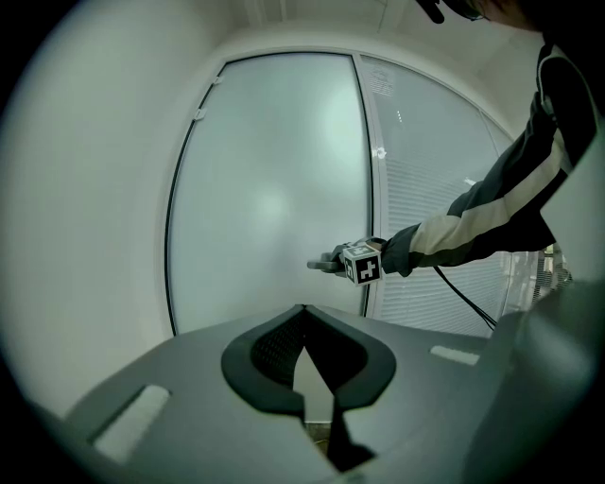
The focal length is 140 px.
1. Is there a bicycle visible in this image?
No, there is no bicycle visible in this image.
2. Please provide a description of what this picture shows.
A fisheye view shows a frosted glass door beside a glazed panel, with a person's arm in a dark sleeve with a light stripe reaching in from the right and a dark gripper in the foreground.
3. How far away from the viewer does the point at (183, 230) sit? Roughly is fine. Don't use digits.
Fifty-one centimetres
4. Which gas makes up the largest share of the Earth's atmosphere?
Nitrogen makes up the largest share of the Earth's atmosphere.
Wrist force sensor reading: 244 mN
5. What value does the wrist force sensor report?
The wrist force sensor reports 244 mN.
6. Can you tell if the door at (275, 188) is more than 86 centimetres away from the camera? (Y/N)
N
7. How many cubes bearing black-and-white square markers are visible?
One cube.
